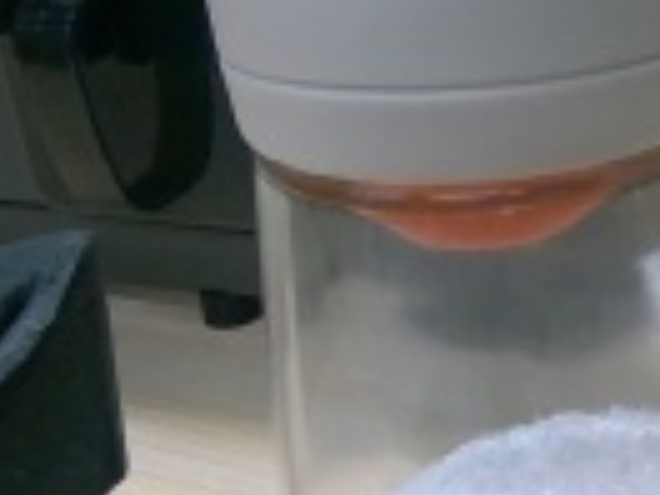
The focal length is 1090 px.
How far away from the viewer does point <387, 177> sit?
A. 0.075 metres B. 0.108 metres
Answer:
B. 0.108 metres
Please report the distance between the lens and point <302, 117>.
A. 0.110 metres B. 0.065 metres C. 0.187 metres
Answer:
A. 0.110 metres
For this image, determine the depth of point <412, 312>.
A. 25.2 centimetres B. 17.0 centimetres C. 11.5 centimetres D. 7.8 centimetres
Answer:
C. 11.5 centimetres
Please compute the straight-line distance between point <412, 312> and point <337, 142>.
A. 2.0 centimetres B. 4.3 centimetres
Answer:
A. 2.0 centimetres
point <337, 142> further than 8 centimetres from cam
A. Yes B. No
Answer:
A. Yes
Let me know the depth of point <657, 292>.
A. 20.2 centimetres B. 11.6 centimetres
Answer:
B. 11.6 centimetres
